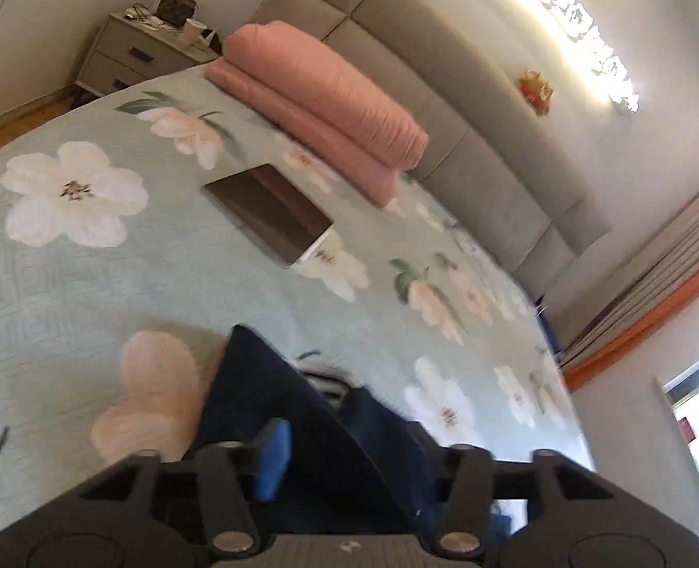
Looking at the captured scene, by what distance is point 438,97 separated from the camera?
1.409 m

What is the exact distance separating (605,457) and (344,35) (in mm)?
2300

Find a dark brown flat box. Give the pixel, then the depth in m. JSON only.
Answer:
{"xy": [269, 211], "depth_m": 0.617}

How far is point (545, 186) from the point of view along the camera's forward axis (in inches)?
62.61

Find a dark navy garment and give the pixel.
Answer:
(294, 398)

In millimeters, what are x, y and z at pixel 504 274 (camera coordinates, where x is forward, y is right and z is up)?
(1722, 739, 56)

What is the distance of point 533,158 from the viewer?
1.523m

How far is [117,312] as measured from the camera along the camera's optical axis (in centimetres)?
31.0

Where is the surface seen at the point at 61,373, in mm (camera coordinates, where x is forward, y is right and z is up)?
(235, -231, -64)

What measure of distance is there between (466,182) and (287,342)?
4.502 feet

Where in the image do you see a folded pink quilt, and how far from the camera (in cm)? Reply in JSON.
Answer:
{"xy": [320, 102], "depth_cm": 91.2}

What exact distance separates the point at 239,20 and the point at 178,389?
1.695 metres

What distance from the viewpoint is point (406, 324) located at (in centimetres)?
70.7

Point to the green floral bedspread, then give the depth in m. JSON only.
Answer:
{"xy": [41, 288], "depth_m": 0.261}

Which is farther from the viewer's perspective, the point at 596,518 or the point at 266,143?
the point at 266,143

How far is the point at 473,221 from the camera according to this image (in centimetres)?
166.2

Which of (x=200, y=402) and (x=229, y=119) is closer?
(x=200, y=402)

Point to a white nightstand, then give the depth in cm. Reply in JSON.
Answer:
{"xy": [139, 56], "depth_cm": 115.8}

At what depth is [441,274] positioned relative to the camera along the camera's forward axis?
1047mm

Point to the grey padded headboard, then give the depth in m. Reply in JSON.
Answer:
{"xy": [481, 138], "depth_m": 1.489}

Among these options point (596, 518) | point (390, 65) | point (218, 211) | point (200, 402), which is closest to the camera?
point (596, 518)

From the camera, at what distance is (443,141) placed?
58.91 inches

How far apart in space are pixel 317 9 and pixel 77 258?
4.644 feet
